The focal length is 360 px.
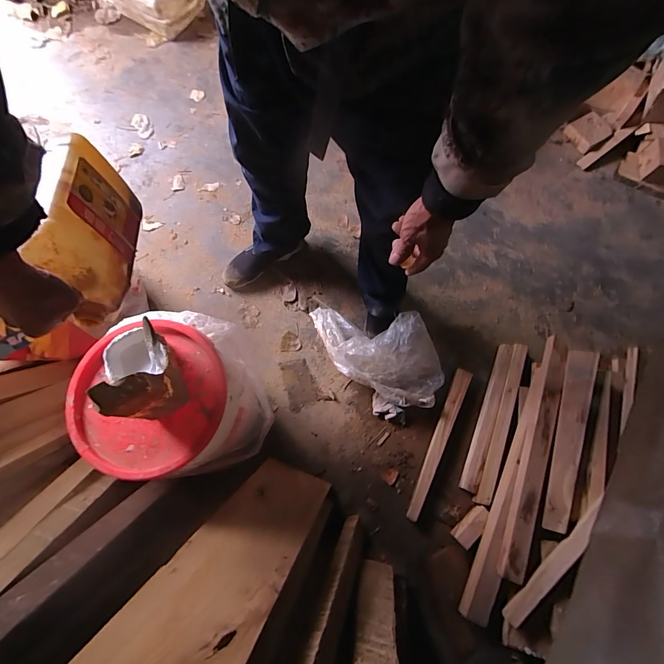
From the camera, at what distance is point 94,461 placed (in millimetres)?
648

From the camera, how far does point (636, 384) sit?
3.079ft

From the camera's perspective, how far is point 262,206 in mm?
943

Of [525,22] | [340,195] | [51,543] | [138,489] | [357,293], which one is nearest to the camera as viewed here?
[525,22]

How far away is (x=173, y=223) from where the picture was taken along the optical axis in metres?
1.237

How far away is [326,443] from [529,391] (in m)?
0.607

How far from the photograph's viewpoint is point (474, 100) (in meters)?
0.312

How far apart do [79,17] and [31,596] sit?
6.950ft

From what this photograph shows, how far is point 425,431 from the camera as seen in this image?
1.041 metres

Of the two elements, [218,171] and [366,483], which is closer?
[366,483]

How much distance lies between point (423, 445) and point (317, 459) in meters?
0.312

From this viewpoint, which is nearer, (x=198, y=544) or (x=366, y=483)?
(x=198, y=544)

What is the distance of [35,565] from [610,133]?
213.6 cm

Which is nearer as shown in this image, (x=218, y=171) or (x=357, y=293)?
(x=357, y=293)

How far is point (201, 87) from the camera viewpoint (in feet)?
4.639

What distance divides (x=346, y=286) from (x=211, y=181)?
0.638m

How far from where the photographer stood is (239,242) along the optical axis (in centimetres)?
122.8

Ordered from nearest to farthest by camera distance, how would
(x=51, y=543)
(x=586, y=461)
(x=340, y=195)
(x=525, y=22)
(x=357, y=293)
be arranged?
(x=525, y=22), (x=51, y=543), (x=586, y=461), (x=357, y=293), (x=340, y=195)

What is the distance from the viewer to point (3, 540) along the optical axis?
596 mm

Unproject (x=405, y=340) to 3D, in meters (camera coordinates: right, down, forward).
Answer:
(0.201, 0.023, 0.979)

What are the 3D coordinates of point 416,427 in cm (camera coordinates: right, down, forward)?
(25.0, 28.0, 104.4)

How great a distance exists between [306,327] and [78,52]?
5.067ft

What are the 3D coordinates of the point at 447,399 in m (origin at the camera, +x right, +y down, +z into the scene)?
(0.342, 0.199, 1.053)
